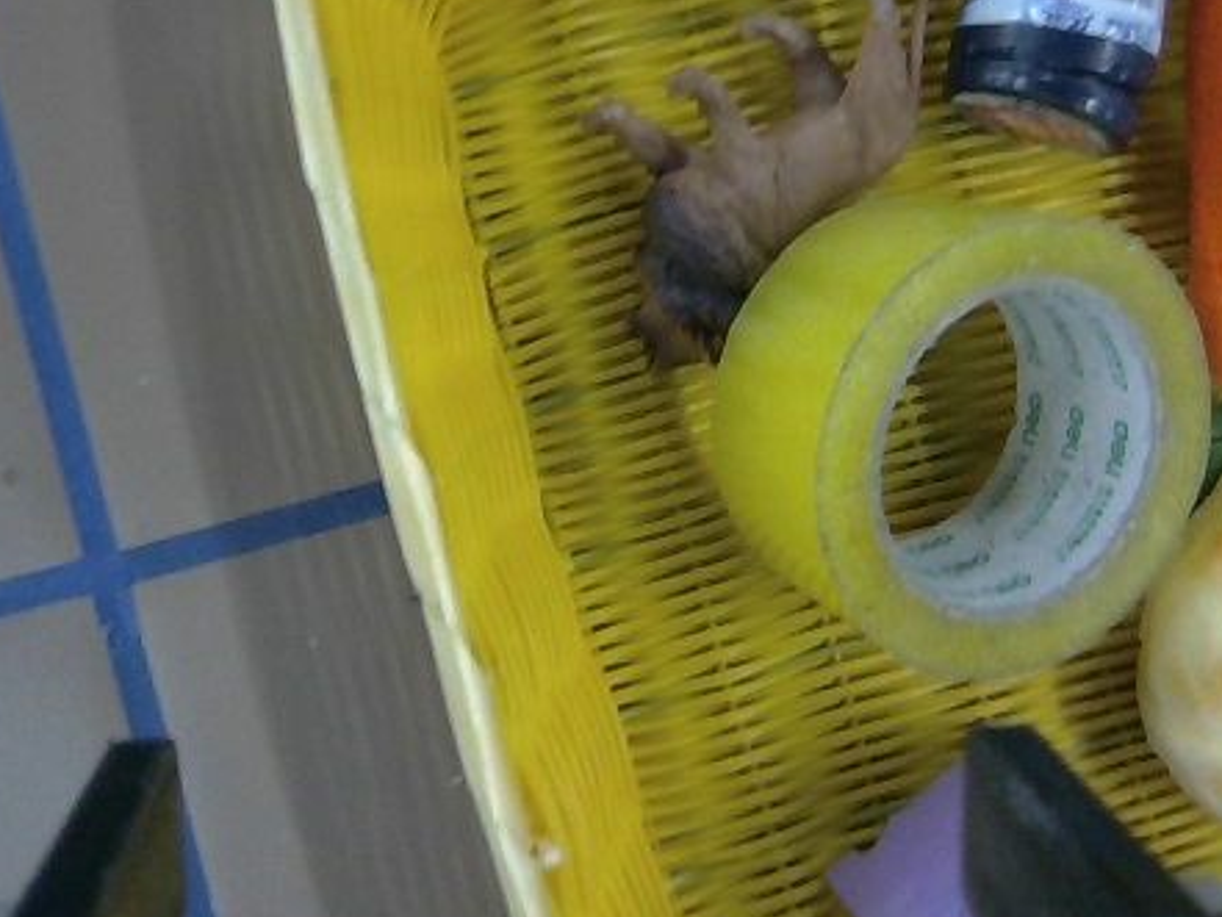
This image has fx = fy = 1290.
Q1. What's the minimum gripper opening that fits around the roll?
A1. around 120 mm

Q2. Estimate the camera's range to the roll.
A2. around 314 mm

